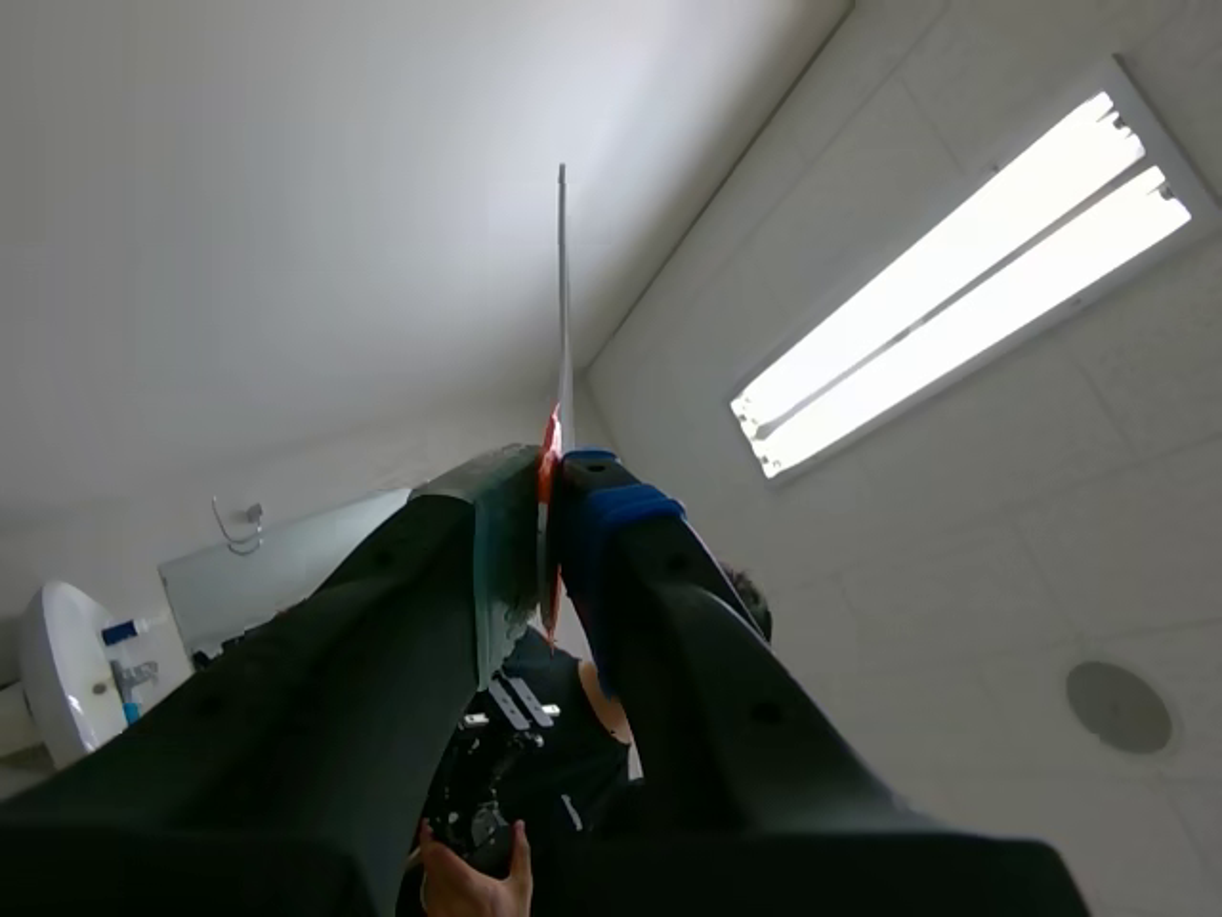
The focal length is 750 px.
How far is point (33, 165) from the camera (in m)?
1.042
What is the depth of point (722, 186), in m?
1.811
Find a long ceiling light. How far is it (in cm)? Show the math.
Pixel: (955, 287)
Opposite edges: (921, 240), (992, 347)
Size in the image = √((992 − 921)² + (347 − 240)²) = 128 px
Real size ≈ 24.1 cm
Distance = focal length × real size / size in the image = 750 × 24.1 / 128 = 141.2 cm
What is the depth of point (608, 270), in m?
2.001
